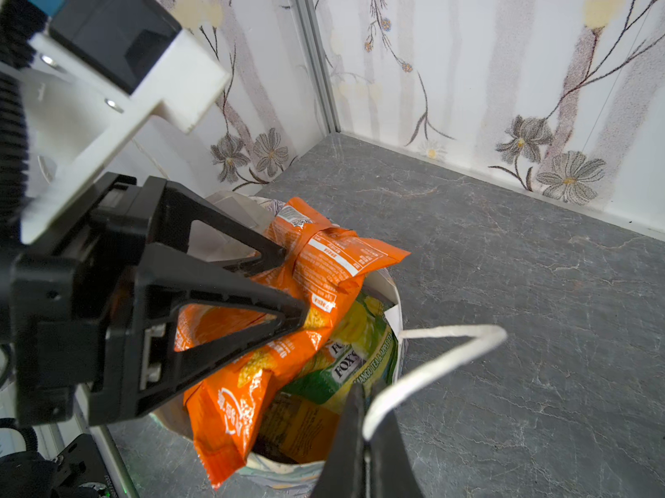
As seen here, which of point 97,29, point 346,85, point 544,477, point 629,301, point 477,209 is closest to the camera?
point 97,29

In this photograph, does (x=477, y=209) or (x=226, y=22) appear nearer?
(x=477, y=209)

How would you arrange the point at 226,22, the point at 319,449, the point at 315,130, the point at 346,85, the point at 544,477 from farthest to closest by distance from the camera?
1. the point at 315,130
2. the point at 346,85
3. the point at 226,22
4. the point at 544,477
5. the point at 319,449

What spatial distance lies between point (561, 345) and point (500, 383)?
100 millimetres

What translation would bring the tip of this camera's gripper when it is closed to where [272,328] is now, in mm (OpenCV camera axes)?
(-42, -8, 61)

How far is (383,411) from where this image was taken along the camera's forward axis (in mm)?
77

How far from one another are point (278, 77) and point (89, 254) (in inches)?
26.24

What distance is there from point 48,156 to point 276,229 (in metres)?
0.123

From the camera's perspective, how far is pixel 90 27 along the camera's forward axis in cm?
10.1

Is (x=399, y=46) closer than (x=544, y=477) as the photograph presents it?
No

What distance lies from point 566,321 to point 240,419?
43.0cm

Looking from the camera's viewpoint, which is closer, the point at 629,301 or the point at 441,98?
the point at 629,301

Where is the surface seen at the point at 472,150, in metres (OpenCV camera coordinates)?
(0.306, -0.203, 0.574)

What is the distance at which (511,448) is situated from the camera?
0.307 meters

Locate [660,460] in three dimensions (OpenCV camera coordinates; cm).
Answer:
(34.8, 21.2, 26.5)

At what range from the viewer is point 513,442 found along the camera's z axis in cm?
31.0

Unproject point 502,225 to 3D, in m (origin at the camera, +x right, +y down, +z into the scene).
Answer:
(0.311, -0.040, 0.479)

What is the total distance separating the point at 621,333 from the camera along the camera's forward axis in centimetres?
33.7

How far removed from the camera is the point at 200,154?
2.043 ft

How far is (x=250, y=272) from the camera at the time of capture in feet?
0.671

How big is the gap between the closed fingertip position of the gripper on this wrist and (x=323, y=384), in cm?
10.8

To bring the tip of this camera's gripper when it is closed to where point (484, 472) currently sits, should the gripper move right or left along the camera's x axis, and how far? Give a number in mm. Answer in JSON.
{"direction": "right", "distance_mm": 159}

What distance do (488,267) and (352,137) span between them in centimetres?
51.5

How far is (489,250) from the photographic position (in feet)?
1.499

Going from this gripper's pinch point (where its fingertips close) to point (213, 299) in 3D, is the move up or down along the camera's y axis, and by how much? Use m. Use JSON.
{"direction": "up", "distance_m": 0.027}

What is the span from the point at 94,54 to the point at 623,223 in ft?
2.231

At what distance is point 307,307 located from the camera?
0.572ft
